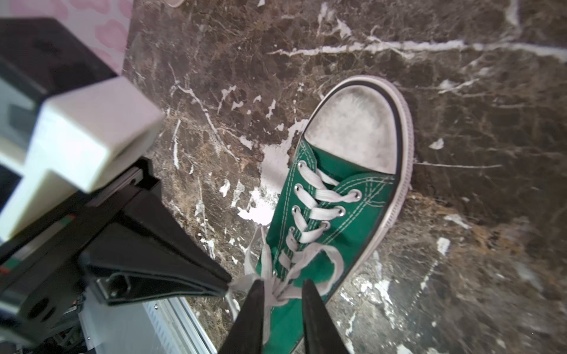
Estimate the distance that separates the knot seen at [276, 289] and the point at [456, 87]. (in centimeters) Around 18.6 cm.
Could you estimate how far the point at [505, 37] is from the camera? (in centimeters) Around 12.4 cm.
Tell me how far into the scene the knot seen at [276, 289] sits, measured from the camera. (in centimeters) Around 15.0 cm.
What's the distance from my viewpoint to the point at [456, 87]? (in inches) Around 5.4 in.
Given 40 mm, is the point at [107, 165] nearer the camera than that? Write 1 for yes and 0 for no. 0
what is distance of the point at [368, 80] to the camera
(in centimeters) Around 13.4 cm.
